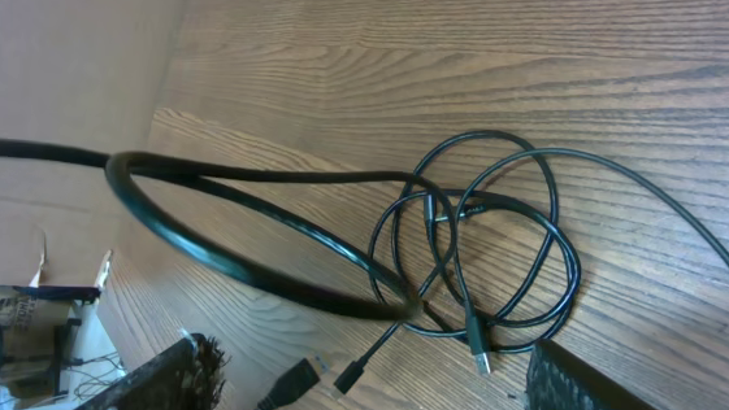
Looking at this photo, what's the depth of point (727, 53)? Depth: 23.2 centimeters.
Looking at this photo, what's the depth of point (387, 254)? Depth: 37.1 centimeters.
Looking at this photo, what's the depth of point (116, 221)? Depth: 82.3 centimeters.
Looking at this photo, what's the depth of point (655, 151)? Depth: 24.7 centimeters.
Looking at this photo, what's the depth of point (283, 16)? Depth: 56.2 centimeters.
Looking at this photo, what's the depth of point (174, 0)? Depth: 80.4 centimeters.
